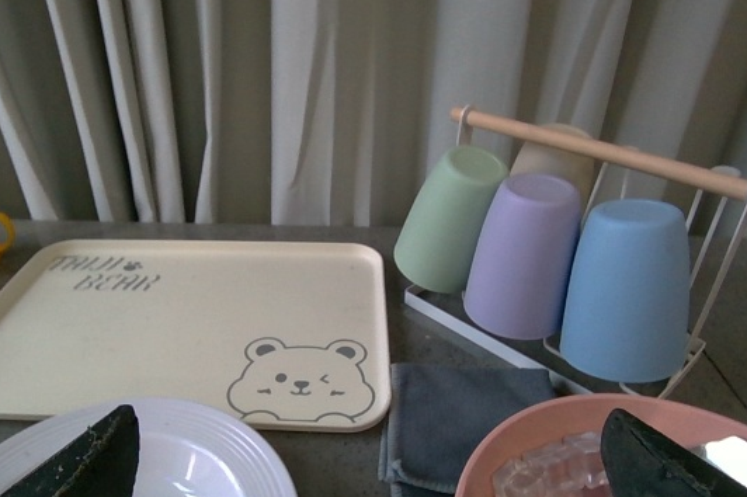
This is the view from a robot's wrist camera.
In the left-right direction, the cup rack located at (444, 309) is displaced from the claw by 4 in right.
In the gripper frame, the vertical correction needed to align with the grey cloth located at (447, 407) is 8 in down.
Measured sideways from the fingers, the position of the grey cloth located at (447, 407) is 3 in right.
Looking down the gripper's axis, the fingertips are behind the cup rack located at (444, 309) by 15 in.
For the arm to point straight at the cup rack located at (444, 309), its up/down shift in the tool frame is 8 in down.
